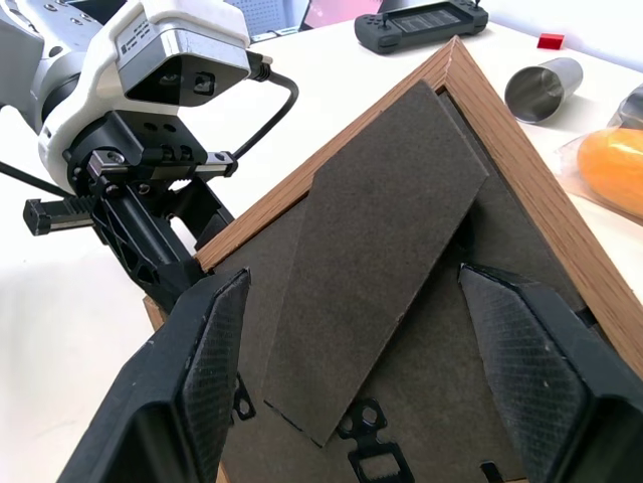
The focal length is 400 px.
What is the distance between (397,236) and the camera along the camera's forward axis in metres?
0.11

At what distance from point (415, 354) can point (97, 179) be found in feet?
0.47

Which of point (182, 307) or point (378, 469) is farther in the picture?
point (378, 469)

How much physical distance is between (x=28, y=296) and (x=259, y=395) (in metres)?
0.27

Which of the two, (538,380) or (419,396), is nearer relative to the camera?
(538,380)

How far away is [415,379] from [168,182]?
14.2 centimetres

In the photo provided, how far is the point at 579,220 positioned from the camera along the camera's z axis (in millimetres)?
99

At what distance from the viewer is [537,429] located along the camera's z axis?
6.9 centimetres

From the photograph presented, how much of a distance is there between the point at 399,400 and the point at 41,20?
9.65 inches

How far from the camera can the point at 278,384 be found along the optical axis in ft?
0.46

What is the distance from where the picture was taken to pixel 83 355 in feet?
0.91

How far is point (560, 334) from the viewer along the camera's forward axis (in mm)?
66

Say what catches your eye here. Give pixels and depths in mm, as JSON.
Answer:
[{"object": "fold-out stand", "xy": [382, 251], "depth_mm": 112}]

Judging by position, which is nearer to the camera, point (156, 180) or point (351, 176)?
point (351, 176)

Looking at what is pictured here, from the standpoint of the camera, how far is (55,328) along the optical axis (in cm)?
29.3

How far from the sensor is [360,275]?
11.7cm

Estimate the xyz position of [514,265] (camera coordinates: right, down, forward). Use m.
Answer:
(0.051, 0.006, 0.102)

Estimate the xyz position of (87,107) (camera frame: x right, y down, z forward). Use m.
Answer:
(-0.099, -0.058, 0.168)
